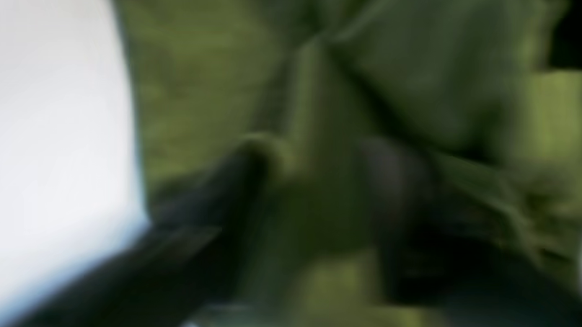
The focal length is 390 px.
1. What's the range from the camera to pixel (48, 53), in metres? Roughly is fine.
0.14 metres.
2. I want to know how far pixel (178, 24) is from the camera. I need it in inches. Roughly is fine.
About 5 inches from the camera.
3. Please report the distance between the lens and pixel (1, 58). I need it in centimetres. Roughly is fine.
13 centimetres.
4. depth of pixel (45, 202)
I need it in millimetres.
131 millimetres, roughly.
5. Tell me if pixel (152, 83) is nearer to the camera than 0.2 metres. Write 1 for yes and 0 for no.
1
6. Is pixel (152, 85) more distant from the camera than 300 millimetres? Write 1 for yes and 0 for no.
0
